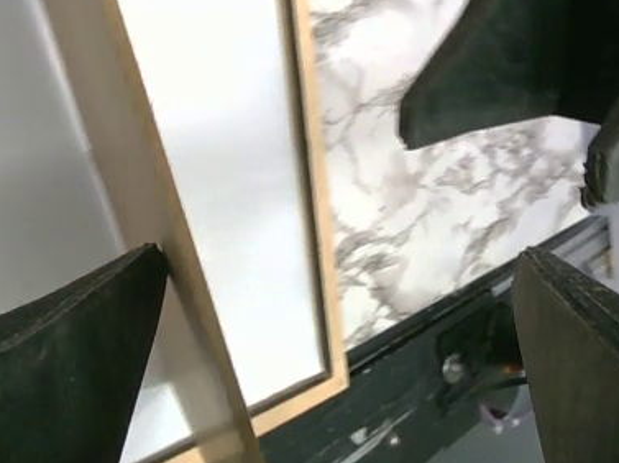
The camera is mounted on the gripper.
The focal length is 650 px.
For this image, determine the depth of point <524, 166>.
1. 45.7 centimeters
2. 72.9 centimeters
2. 72.9 centimeters
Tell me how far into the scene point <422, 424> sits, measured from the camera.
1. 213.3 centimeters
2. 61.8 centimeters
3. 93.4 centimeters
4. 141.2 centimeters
2. 61.8 centimeters
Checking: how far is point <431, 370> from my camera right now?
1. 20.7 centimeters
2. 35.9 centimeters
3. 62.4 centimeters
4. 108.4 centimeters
3. 62.4 centimeters
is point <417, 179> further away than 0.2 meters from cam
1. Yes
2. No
1. Yes
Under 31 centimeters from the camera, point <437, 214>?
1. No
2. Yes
1. No
